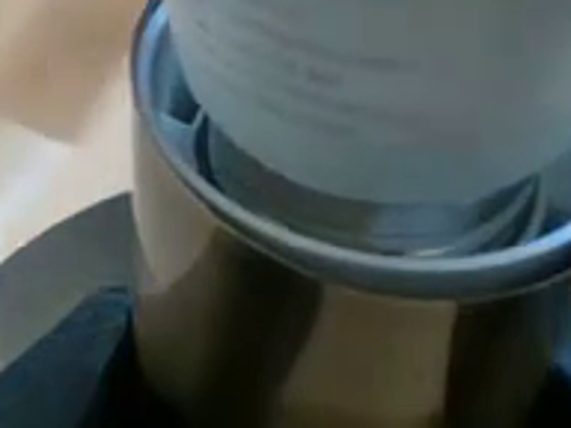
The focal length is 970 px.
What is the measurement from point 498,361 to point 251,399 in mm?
19

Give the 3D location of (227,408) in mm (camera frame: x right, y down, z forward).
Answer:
(-5, 16, 79)

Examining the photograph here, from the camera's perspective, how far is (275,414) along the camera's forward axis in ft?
0.252

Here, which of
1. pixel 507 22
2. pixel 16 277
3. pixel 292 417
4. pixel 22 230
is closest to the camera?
pixel 507 22

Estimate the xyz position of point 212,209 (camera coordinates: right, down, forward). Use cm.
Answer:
(-0.5, 0.0, 6.6)

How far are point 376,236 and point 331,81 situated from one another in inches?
0.53

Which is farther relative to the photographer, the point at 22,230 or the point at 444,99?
the point at 22,230

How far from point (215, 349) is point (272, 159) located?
0.060 feet

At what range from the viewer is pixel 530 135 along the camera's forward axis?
0.062 metres

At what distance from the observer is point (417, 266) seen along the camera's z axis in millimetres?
65

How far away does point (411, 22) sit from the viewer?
52mm

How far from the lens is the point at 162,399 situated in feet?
0.288

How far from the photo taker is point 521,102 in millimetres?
58

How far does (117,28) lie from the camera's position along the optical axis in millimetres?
315

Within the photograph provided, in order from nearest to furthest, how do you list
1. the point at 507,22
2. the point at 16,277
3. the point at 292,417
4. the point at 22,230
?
the point at 507,22 < the point at 292,417 < the point at 16,277 < the point at 22,230

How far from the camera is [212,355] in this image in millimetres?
76

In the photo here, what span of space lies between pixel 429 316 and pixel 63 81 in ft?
0.824

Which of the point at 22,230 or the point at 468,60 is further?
the point at 22,230

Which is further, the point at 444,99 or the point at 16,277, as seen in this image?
the point at 16,277

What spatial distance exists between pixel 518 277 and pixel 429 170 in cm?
1.1

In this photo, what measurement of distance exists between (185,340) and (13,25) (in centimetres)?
25.8

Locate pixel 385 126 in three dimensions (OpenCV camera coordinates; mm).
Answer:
(6, -5, 59)

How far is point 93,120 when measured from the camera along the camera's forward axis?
0.961ft
